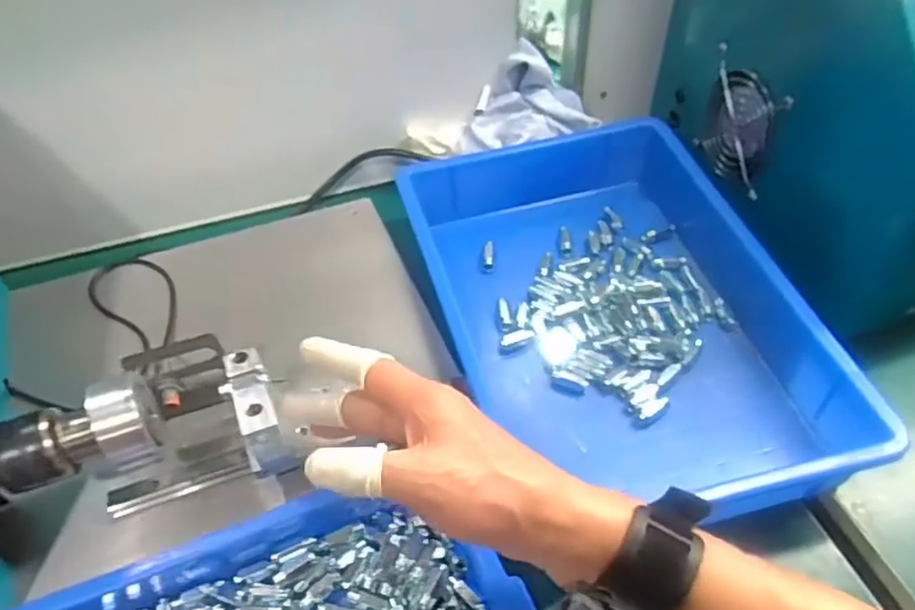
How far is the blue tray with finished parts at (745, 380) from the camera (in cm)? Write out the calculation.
Edge pixels: (398, 174), (902, 454)
Actual span: about 44.0 cm
Apparent span = sqrt((902 - 398)^2 + (454 - 174)^2) = 577 px
Focal length: about 680 px
Distance from the camera = focal length * actual span / apparent span = 680 * 44.0 / 577 = 51.9 cm
